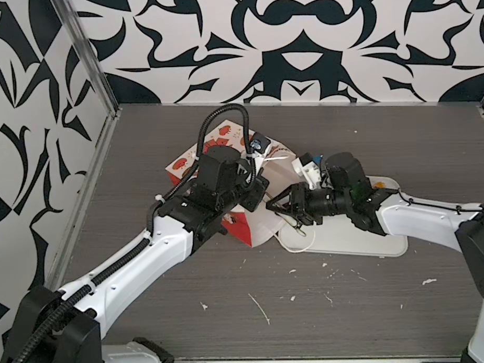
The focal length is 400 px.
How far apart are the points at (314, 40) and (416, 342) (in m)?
0.781
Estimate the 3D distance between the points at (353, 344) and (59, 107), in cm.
88.9
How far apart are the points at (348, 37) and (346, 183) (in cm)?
51.6
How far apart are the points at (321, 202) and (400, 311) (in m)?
0.300
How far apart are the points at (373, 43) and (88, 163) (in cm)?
88.6
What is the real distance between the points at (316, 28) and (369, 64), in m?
0.207
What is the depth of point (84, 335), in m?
0.403
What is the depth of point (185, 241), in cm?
56.3
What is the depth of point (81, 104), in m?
1.107
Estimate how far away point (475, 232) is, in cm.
50.2
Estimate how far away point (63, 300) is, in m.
0.434
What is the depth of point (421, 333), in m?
0.814
